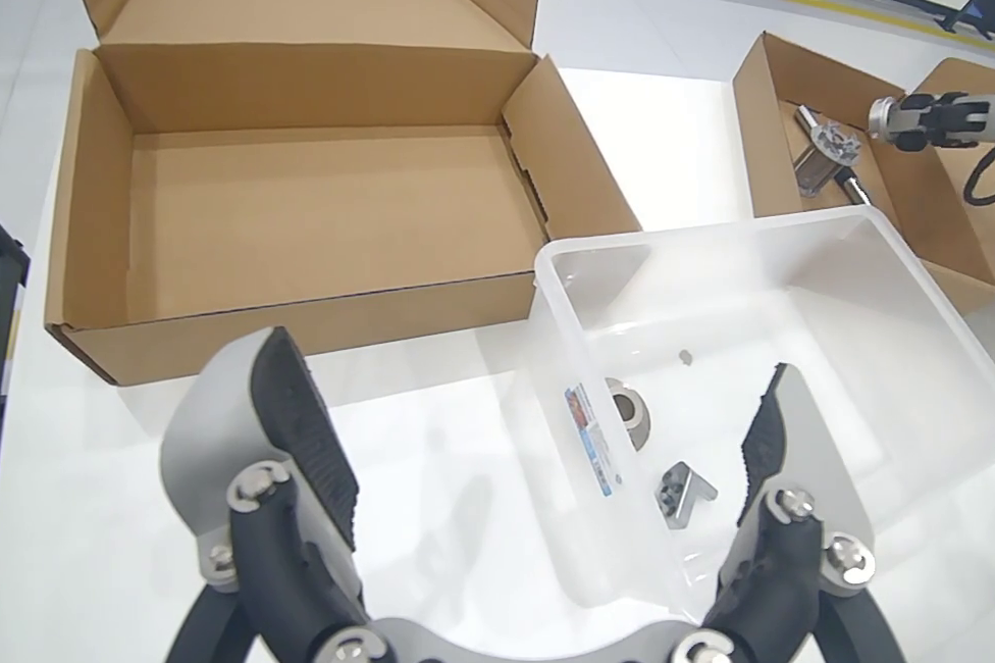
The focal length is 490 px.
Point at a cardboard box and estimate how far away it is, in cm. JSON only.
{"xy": [319, 128], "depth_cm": 38.7}
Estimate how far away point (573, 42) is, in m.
1.483
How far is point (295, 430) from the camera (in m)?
0.096
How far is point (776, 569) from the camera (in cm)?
7.2
